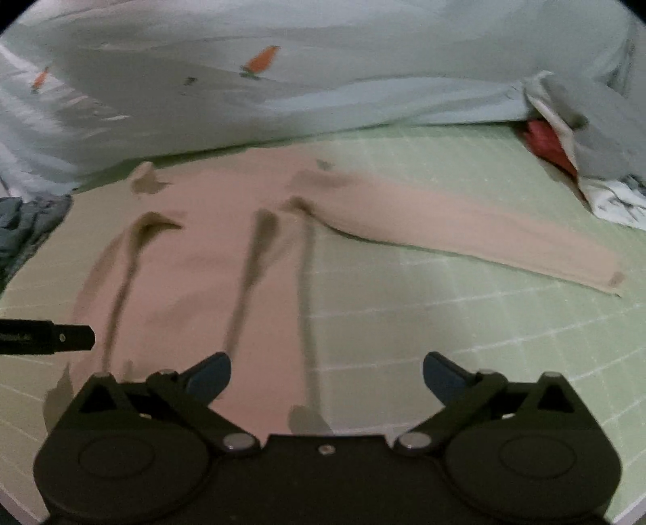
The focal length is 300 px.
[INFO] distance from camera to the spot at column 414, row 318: 8.7 inches.
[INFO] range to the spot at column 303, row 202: 11.8 inches.
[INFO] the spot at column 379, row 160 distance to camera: 15.2 inches.
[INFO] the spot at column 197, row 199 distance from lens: 13.4 inches.
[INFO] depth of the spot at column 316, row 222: 11.8 inches.
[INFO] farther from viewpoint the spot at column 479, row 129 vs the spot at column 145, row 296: The spot at column 479, row 129.
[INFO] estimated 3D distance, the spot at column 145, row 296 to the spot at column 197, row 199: 6.0 inches.
